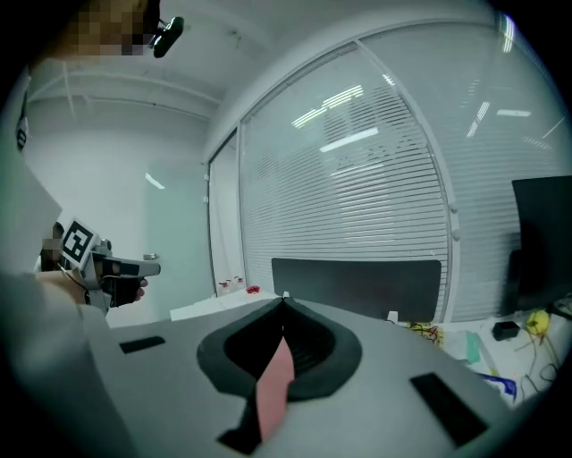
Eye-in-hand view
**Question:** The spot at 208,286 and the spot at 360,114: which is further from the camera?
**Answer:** The spot at 208,286.

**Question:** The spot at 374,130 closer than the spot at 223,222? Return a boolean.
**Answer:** True

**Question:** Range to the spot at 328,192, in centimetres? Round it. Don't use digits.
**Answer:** Sixty centimetres.

